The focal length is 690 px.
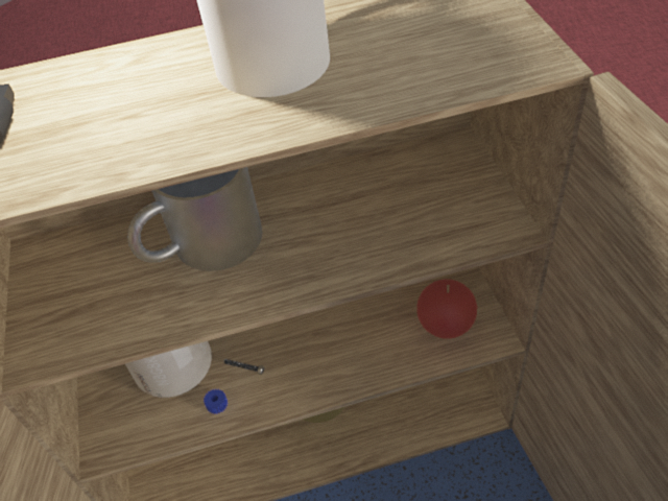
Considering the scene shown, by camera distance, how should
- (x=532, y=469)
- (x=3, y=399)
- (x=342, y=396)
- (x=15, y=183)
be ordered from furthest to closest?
1. (x=532, y=469)
2. (x=342, y=396)
3. (x=3, y=399)
4. (x=15, y=183)

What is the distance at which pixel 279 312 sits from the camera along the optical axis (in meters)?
0.56

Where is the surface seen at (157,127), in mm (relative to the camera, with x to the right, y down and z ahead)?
(-120, -83, 467)

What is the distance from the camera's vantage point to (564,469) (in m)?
0.72

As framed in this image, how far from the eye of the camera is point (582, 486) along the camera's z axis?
68.8cm

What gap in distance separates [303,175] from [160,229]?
14.5 centimetres

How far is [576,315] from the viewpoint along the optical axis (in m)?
0.59

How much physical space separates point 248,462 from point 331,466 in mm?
101

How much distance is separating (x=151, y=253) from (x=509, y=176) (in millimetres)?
327

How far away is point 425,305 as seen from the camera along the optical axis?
0.70 m

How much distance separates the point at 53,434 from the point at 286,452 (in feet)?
0.99

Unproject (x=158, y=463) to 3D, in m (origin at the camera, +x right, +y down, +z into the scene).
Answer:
(-0.216, 0.262, 0.848)

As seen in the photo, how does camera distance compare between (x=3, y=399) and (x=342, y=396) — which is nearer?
(x=3, y=399)

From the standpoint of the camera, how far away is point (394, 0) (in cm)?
55.0

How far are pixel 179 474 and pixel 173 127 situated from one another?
51.9 cm

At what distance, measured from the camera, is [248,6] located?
0.43 metres

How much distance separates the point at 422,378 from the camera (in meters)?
0.70

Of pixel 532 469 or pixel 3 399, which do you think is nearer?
pixel 3 399

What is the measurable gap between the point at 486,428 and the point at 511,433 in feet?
0.10

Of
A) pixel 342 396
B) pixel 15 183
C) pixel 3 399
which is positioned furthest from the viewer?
pixel 342 396

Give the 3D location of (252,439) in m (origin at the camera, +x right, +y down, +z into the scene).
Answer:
(-0.102, 0.235, 0.858)

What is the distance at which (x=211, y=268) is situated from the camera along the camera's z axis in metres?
0.60

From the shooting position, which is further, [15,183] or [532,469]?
[532,469]
